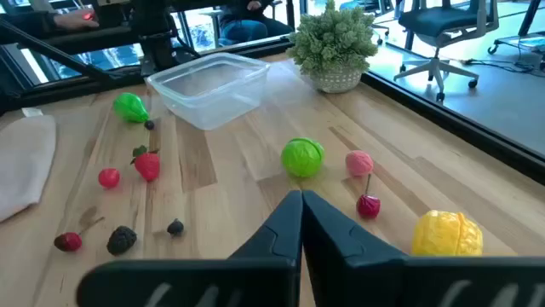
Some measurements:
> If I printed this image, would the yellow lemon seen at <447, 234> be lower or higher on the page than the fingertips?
Lower.
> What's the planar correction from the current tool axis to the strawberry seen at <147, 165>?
Left 7.0 inches, down 3.2 inches.
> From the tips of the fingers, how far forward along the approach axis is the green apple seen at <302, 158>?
Roughly 7.8 inches.
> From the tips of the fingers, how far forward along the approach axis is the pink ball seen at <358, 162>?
Roughly 7.8 inches.
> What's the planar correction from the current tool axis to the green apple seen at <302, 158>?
Right 0.7 inches, down 2.3 inches.
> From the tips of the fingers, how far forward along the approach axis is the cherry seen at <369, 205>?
Roughly 5.5 inches.
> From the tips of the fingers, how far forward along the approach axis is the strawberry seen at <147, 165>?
Roughly 9.0 inches.
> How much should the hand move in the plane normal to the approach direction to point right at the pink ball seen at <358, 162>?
Right 3.3 inches, down 2.5 inches.
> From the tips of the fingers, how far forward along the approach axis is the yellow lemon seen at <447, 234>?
Roughly 3.0 inches.
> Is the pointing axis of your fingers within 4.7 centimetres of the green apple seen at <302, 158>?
Nope
